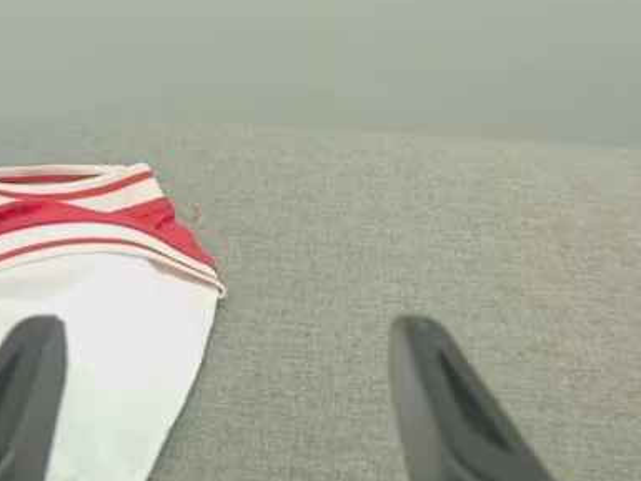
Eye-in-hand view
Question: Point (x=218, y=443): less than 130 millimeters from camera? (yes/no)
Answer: no

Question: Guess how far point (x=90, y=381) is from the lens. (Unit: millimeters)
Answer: 236 millimeters

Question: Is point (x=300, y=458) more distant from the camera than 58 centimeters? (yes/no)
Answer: no

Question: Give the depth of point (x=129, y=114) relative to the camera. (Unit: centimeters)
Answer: 79.1 centimeters

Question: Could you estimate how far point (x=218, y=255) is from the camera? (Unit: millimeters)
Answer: 338 millimeters

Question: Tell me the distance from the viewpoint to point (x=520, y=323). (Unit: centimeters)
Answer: 31.0 centimeters

